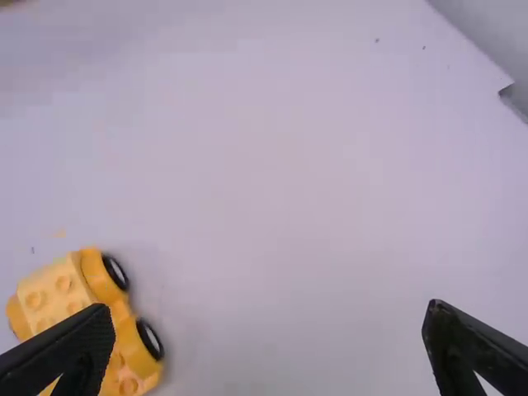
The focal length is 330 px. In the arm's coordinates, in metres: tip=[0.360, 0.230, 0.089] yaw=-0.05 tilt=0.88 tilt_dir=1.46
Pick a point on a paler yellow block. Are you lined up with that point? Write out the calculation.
Paler yellow block: at (85, 278)
Going straight down, the gripper lands at: (254, 336)
Gap right in the picture ≈ -0.099 m
Gap up in the picture ≈ 0.029 m
Picture right, in the arm's axes = (cos(yaw), sin(yaw)) = (cos(-0.05), sin(-0.05)) = (0.999, -0.050)
Picture up, in the arm's axes = (-sin(yaw), cos(yaw)) = (0.050, 0.999)
Move = gap right · picture right + gap up · picture up = -0.099 · (0.999, -0.050) + 0.029 · (0.050, 0.999) = (-0.097, 0.034) m
Goal = tip + move = (0.360, 0.230) + (-0.097, 0.034) = (0.263, 0.264) m
Distance to move = √((-0.097)² + 0.034²) = 0.103 m
Lined up (within 0.02 m)? 0.103 ≥ 0.02, so no
